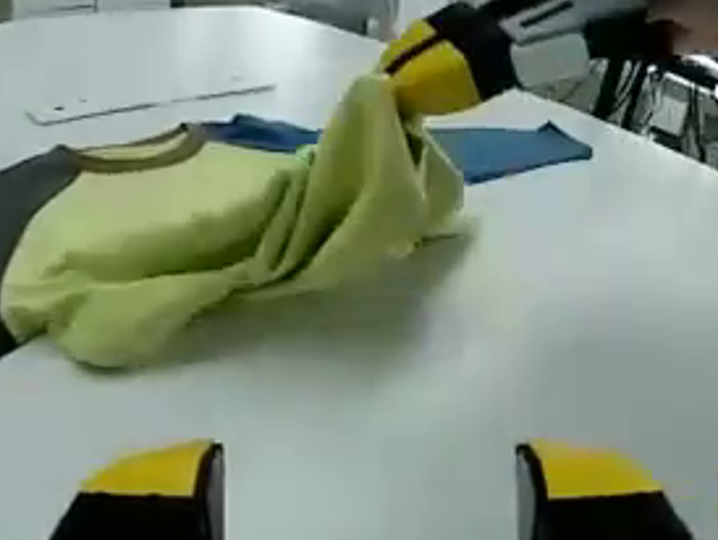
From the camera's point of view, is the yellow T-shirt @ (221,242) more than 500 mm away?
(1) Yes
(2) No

(2) No

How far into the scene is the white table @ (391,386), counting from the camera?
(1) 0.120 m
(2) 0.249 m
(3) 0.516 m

(2) 0.249 m

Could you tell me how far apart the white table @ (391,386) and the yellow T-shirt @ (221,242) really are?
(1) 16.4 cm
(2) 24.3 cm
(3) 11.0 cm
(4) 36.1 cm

(3) 11.0 cm

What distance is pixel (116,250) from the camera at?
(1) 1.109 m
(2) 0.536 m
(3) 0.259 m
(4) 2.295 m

(3) 0.259 m

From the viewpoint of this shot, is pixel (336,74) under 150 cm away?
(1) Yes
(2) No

(1) Yes

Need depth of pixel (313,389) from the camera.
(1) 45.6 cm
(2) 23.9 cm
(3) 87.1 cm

(2) 23.9 cm

